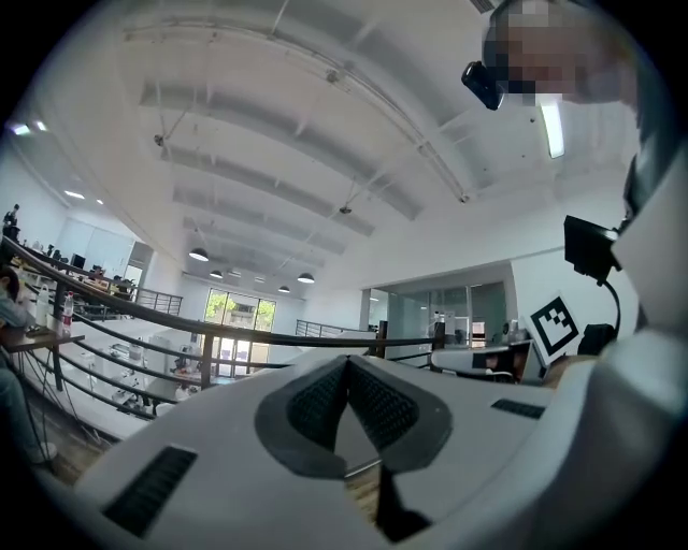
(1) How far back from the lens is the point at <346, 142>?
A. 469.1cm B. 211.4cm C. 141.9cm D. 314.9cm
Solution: B
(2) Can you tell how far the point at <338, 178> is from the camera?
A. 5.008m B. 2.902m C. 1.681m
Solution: B
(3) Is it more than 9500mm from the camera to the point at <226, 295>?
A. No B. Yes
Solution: A
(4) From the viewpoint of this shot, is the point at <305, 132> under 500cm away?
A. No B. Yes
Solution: B
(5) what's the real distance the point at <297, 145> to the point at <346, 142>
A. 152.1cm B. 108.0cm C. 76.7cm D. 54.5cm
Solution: C
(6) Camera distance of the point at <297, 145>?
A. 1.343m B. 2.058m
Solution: B
